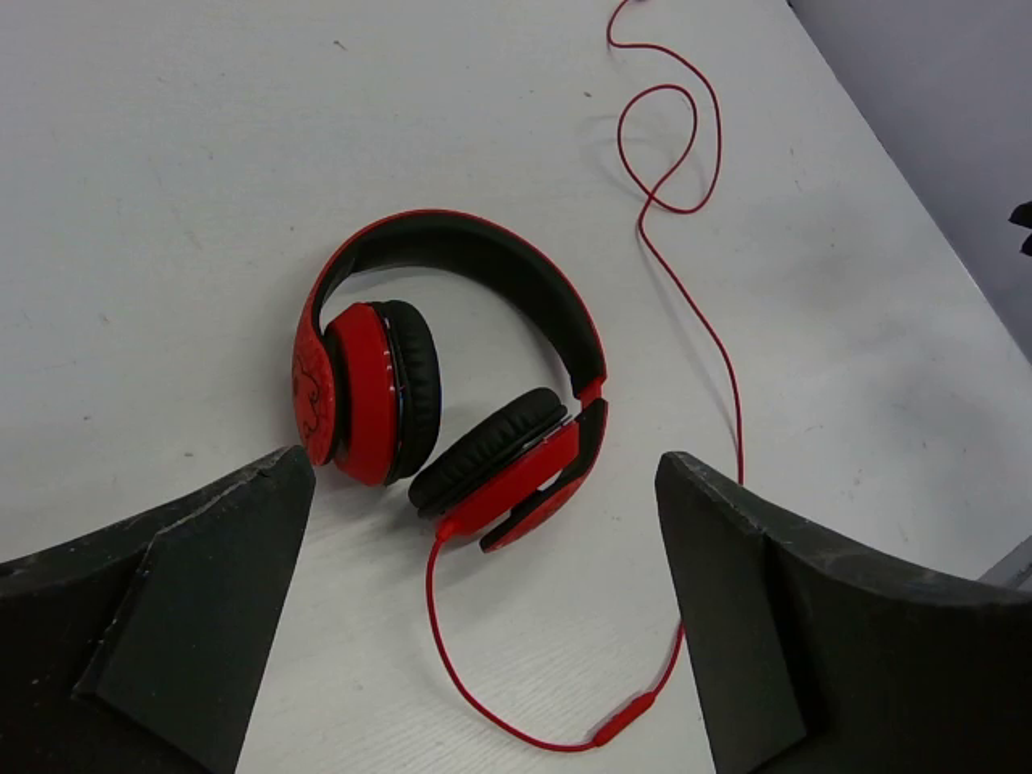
- Tell me whether the headphones seen at (363, 374) is left or right of the soft black ear cushion seen at (518, 423) in the image.
- Left
- Is a gripper opening of 4.9 cm wide enough to fit around the soft black ear cushion seen at (518, 423)? (Y/N)
- Y
